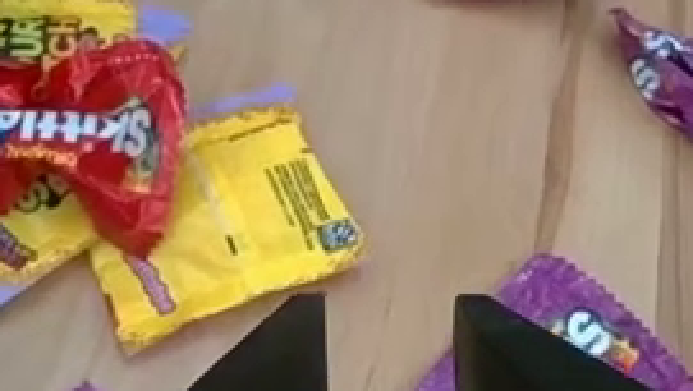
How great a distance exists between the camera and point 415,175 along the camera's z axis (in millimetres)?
298

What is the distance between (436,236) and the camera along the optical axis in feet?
0.947

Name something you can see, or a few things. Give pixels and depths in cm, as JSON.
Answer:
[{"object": "purple packet", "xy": [599, 325], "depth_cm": 27.3}]

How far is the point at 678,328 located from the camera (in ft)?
0.966

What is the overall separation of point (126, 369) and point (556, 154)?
175 mm

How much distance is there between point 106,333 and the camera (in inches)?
9.73

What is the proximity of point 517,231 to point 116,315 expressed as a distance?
14.2 centimetres

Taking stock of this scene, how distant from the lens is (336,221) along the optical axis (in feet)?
0.884

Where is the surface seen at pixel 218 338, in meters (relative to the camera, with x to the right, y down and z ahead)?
(-0.039, 0.044, 0.255)

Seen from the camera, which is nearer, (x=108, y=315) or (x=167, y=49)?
(x=108, y=315)

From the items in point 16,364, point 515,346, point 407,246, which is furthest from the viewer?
point 407,246

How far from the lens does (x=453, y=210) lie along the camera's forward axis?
0.295 metres

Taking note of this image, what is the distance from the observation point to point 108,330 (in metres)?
0.248

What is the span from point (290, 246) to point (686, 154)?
0.562 feet

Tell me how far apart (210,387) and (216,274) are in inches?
7.02

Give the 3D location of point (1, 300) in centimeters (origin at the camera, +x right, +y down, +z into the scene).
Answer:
(-10.0, 3.0, 23.7)

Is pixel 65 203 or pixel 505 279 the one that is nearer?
pixel 65 203

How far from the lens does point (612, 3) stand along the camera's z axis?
14.22 inches
